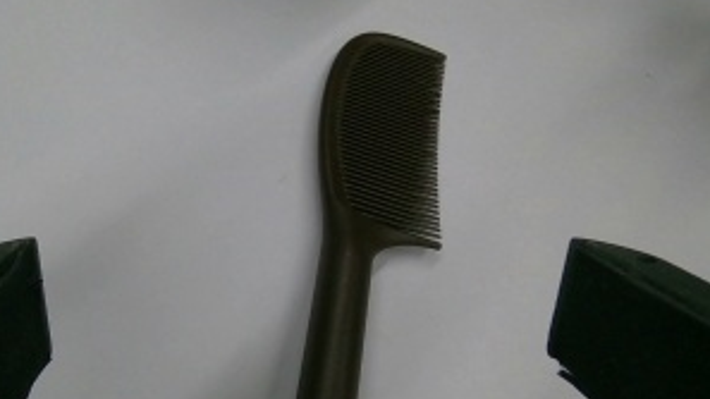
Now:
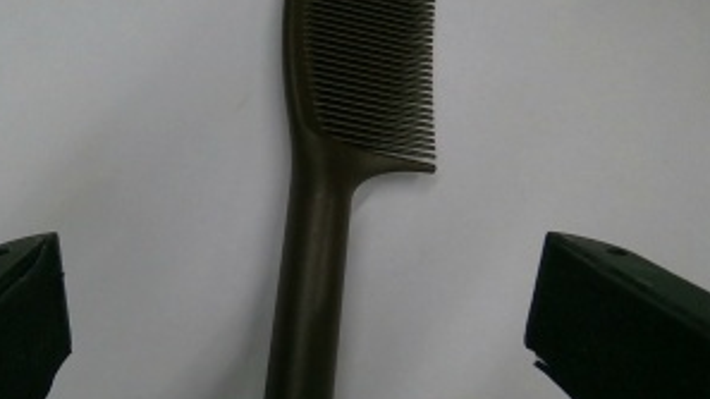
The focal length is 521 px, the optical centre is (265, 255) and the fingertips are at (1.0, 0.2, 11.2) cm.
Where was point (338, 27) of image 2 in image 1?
[366, 125]
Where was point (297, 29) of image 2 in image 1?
[332, 123]
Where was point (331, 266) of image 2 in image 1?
[355, 313]
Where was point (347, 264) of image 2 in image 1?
[365, 319]
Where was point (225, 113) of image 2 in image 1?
[267, 185]
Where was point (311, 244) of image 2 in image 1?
[340, 293]
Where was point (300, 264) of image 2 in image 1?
[329, 308]
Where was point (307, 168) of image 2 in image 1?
[336, 232]
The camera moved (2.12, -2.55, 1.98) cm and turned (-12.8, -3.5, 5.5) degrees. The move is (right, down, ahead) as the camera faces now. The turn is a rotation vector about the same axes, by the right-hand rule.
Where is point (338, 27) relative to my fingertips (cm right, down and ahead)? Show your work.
Same point in image 1: (366, 125)
Lens distortion: small
With the camera's turn undone = (366, 125) rotated by (12.8, 3.5, -5.5) degrees = (390, -23)
Parallax in x = 390 - 338 = 52 px
Pixels from centre = 390 - 265 = 125 px
Depth = (focal length × move right - pixels from centre × move ahead) / parallax = (521 × 2.12 - 125 × 1.98) / 52 = (1104.52 - 247.5) / 52 = 857.02 / 52 = 16.5 cm
Right of the camera = (x - centre x) × depth / focal length = (338 - 265) × 16.5 / 521 = 2.3 cm
Down from the camera = (y - centre y) × depth / focal length = (27 - 255) × 16.5 / 521 = -7.2 cm
From the fingertips = (right, down, depth) - fingertips = (2.3, -7.2, 16.5) - (1.0, 0.2, 11.2) = (1.3, -7.4, 5.3) cm
Is that point where the fingertips would close? no
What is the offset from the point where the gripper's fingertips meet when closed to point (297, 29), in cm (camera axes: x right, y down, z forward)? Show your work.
Same point in image 1: (332, 123)
Lens distortion: small
With the camera's turn undone = (332, 123) rotated by (12.8, 3.5, -5.5) degrees = (352, -21)
Parallax in x = 352 - 297 = 55 px
Pixels from centre = 352 - 265 = 87 px
Depth = (focal length × move right - pixels from centre × move ahead) / parallax = (521 × 2.12 - 87 × 1.98) / 55 = (1104.52 - 172.26) / 55 = 932.26 / 55 = 17.0 cm
Right of the camera = (x - centre x) × depth / focal length = (297 - 265) × 17.0 / 521 = 1.0 cm
Down from the camera = (y - centre y) × depth / focal length = (29 - 255) × 17.0 / 521 = -7.4 cm
From the fingertips = (right, down, depth) - fingertips = (1.0, -7.4, 17.0) - (1.0, 0.2, 11.2) = (0.0, -7.6, 5.8) cm
Is that point where the fingertips would close? no
